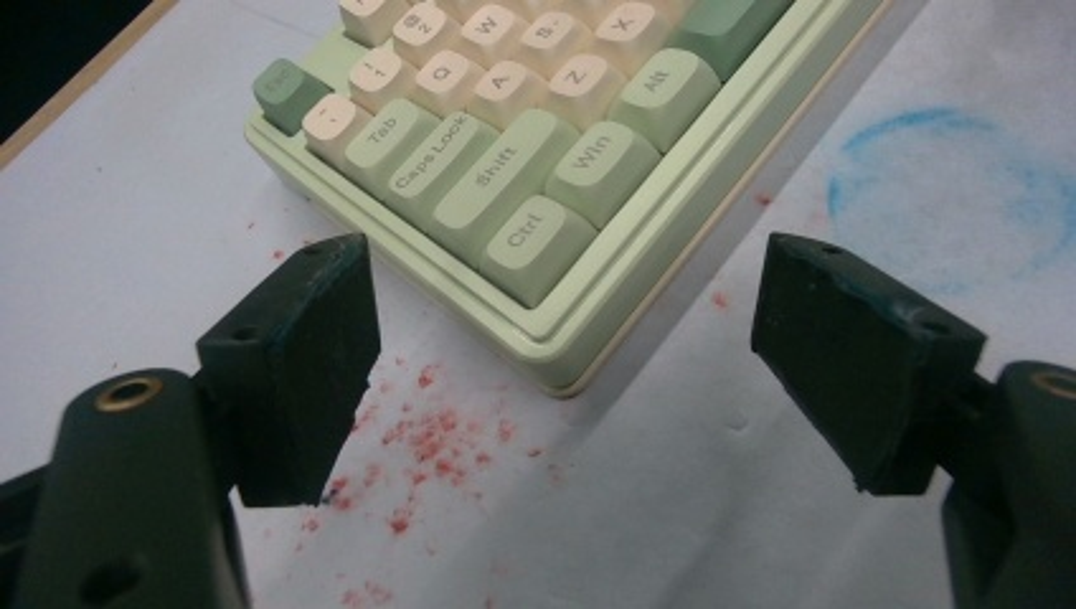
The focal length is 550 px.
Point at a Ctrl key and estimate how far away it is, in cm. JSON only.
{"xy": [544, 237], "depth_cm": 11.6}
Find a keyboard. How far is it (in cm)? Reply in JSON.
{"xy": [536, 138], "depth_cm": 12.8}
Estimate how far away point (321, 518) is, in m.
0.138
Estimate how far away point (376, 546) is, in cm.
12.9
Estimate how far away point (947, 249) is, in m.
0.115
